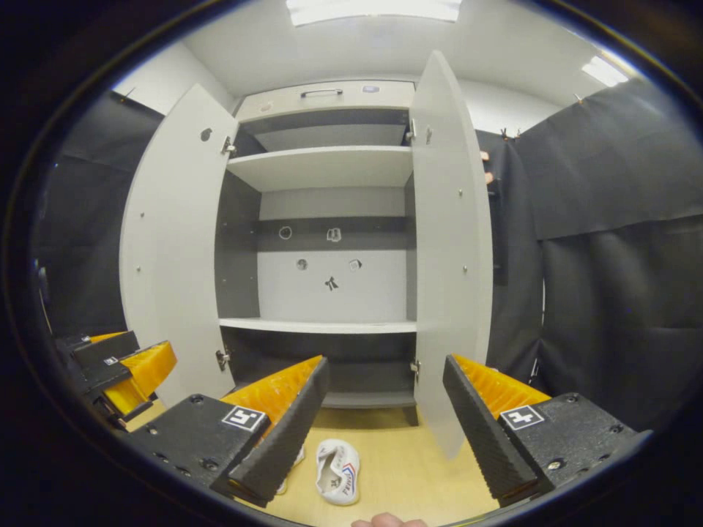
> How far off is the surface at x=222, y=161 from whoever took this picture? Use centimetres.
Approximately 47.0 cm.
> How far off is the surface at x=295, y=425 from whoever took this picture? Use centimetres.
Approximately 7.9 cm.
> How far off is the surface at x=287, y=229 from whoever took this picture? Use centimetres.
Approximately 76.3 cm.
> How far off is the surface at x=488, y=293 from whoever took this picture? Use centimetres.
Approximately 19.6 cm.
> How far off is the surface at x=382, y=152 from whoever took this picture? Use centimetres.
Approximately 50.2 cm.
